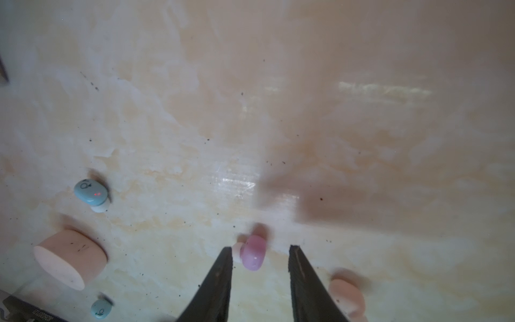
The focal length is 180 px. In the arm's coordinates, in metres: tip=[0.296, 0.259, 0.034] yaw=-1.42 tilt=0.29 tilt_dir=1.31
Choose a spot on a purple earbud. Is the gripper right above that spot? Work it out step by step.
Purple earbud: pixel (253, 256)
Spot straight below the gripper: (269, 227)
Gap right in the picture ≈ -0.007 m
Gap up in the picture ≈ -0.012 m
Picture right, in the arm's axes = (cos(yaw), sin(yaw)) = (cos(-1.42), sin(-1.42)) = (0.150, -0.989)
Picture up, in the arm's axes = (-sin(yaw), cos(yaw)) = (0.989, 0.150)
Move = gap right × picture right + gap up × picture up = -0.007 × (0.150, -0.989) + (-0.012) × (0.989, 0.150) = (-0.013, 0.005) m
Goal = tip + move = (0.296, 0.259) + (-0.013, 0.005) = (0.283, 0.264) m
Distance to move = √((-0.013)² + 0.005²) = 0.014 m
Lined up (within 0.02 m)? 0.014 < 0.02, so yes
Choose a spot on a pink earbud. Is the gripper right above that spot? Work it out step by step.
Pink earbud: pixel (346, 295)
Spot straight below the gripper: (269, 227)
Gap right in the picture ≈ 0.049 m
Gap up in the picture ≈ -0.029 m
Picture right, in the arm's axes = (cos(yaw), sin(yaw)) = (cos(-1.42), sin(-1.42)) = (0.150, -0.989)
Picture up, in the arm's axes = (-sin(yaw), cos(yaw)) = (0.989, 0.150)
Move = gap right × picture right + gap up × picture up = 0.049 × (0.150, -0.989) + (-0.029) × (0.989, 0.150) = (-0.021, -0.053) m
Goal = tip + move = (0.296, 0.259) + (-0.021, -0.053) = (0.275, 0.206) m
Distance to move = √((-0.021)² + (-0.053)²) = 0.057 m
Lined up (within 0.02 m)? 0.057 ≥ 0.02, so no
